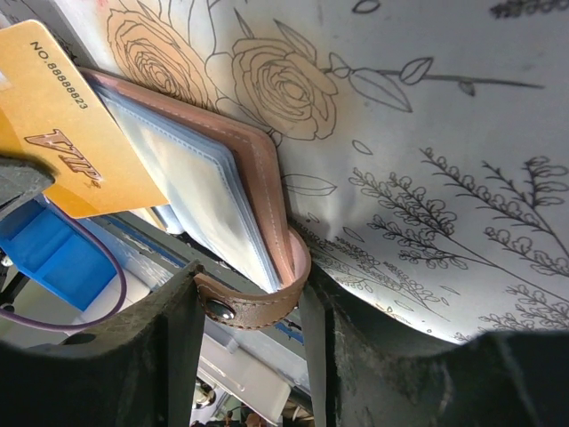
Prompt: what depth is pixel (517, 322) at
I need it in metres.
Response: 0.100 metres

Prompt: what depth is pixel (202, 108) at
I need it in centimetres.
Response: 10.4 centimetres

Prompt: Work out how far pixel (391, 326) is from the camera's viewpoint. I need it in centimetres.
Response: 8.3 centimetres

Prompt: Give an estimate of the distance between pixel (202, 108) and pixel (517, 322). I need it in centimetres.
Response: 9.8 centimetres

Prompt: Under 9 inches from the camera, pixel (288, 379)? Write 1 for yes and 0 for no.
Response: 0

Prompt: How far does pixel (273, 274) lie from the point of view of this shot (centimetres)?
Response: 15.0 centimetres

